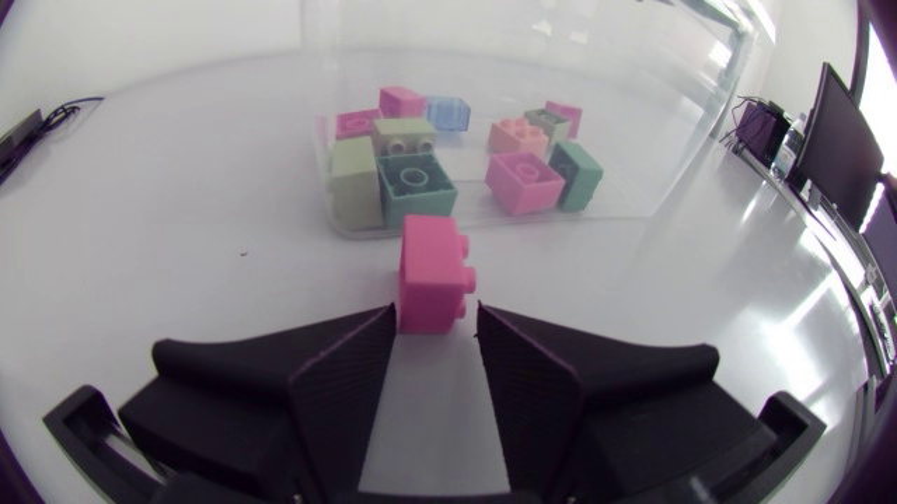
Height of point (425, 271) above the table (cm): 4
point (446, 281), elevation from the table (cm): 3
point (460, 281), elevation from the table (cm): 4
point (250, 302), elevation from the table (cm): 0
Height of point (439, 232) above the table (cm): 3
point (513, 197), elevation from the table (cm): 2
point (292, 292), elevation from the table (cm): 0
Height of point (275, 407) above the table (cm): 6
